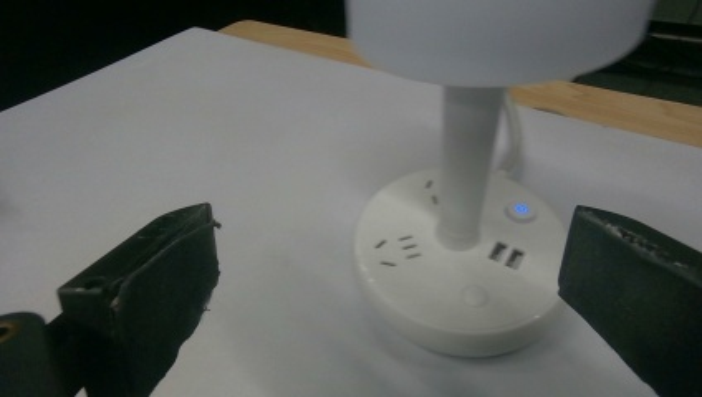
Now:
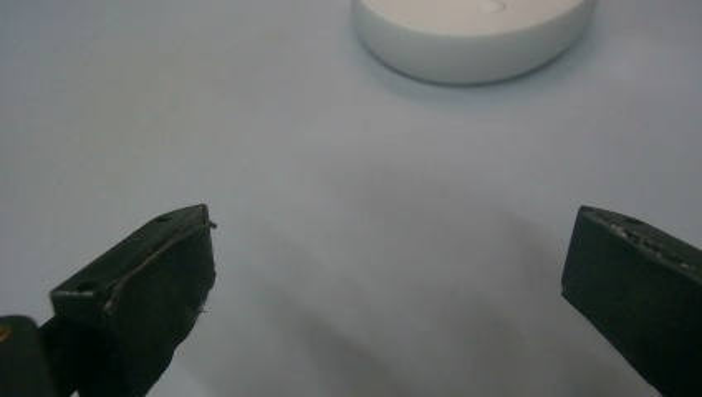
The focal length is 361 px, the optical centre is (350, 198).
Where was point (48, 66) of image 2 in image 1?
[72, 264]
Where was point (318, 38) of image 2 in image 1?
[319, 268]
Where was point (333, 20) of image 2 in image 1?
[334, 247]
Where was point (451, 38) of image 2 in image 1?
[436, 330]
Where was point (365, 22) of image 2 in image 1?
[361, 282]
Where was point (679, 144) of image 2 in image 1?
out of view
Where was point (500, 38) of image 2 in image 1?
[482, 337]
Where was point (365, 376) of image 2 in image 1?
out of view
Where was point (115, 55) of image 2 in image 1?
hidden
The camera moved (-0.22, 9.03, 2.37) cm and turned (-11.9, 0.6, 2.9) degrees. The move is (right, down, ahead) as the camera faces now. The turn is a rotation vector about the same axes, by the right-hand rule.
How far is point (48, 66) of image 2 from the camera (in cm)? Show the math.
In image 1: (72, 264)
Lens distortion: small
With the camera's turn undone = (72, 264) rotated by (11.9, -0.6, -2.9) degrees = (73, 202)
Parallax in y = 202 - 66 = 136 px
Pixels from centre = 202 - 198 = 4 px
Depth = (focal length × move down - pixels from centre × move ahead) / parallax = (361 × 9.03 - 4 × 2.37) / 136 = (3259.83 - 9.48) / 136 = 3250.35 / 136 = 23.9 cm
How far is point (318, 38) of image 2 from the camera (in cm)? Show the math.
In image 1: (319, 268)
Lens distortion: small
With the camera's turn undone = (319, 268) rotated by (11.9, -0.6, -2.9) degrees = (317, 194)
Parallax in y = 194 - 38 = 156 px
Pixels from centre = 194 - 198 = -4 px
Depth = (focal length × move down - pixels from centre × move ahead) / parallax = (361 × 9.03 - (-4) × 2.37) / 156 = (3259.83 - (-9.48)) / 156 = 3269.31 / 156 = 21.0 cm
